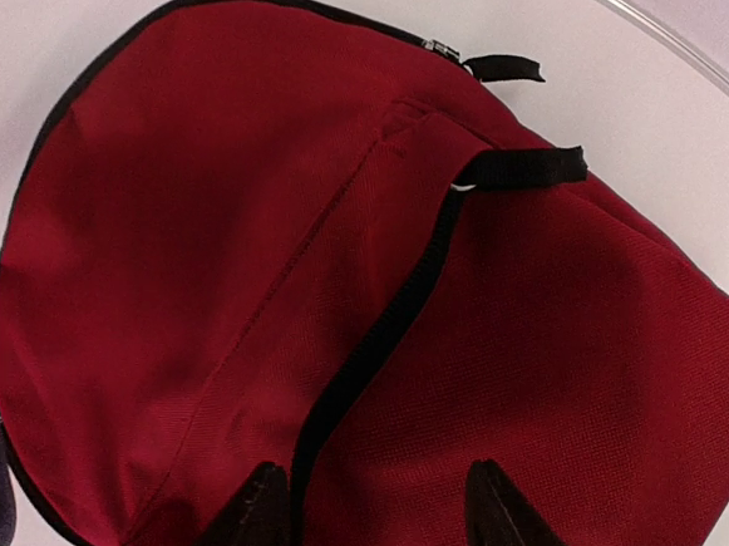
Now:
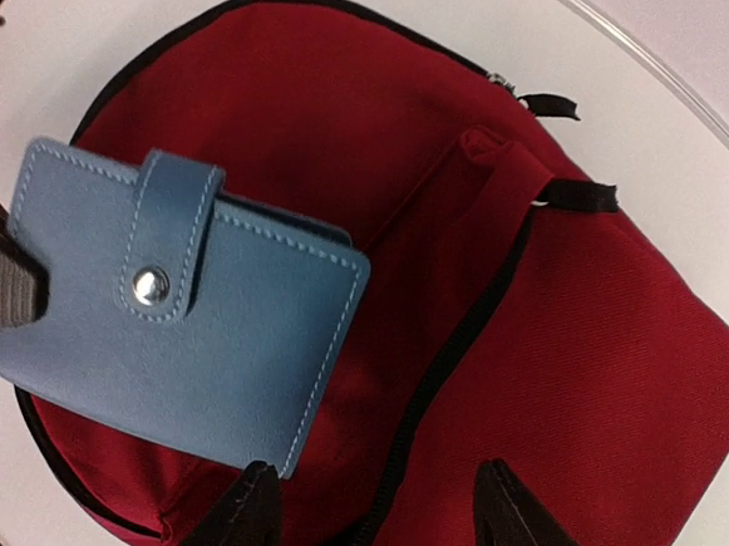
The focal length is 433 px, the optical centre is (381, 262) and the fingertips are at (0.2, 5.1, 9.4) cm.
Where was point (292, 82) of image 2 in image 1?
[215, 86]
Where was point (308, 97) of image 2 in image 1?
[230, 100]
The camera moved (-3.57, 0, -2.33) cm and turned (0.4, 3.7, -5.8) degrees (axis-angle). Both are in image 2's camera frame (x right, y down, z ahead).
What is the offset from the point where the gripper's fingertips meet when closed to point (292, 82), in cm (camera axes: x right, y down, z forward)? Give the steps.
Match in image 1: (215, 86)
Lens distortion: too large to triangulate
Estimated depth ≈ 19.5 cm
Right of the camera ≈ -4.3 cm
Down from the camera ≈ -8.7 cm
From the fingertips = (right, down, depth) - fingertips = (-4.3, -8.7, 19.5) - (0.2, 5.1, 9.4) = (-4.5, -13.8, 10.1) cm
Between the fingers? no
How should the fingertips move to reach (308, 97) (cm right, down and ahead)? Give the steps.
Match in image 1: (230, 100)
Lens distortion: too large to triangulate
Estimated depth ≈ 19.3 cm
Right of the camera ≈ -3.5 cm
Down from the camera ≈ -7.8 cm
From the fingertips = (right, down, depth) - fingertips = (-3.5, -7.8, 19.3) - (0.2, 5.1, 9.4) = (-3.7, -12.9, 9.9) cm
Between the fingers? no
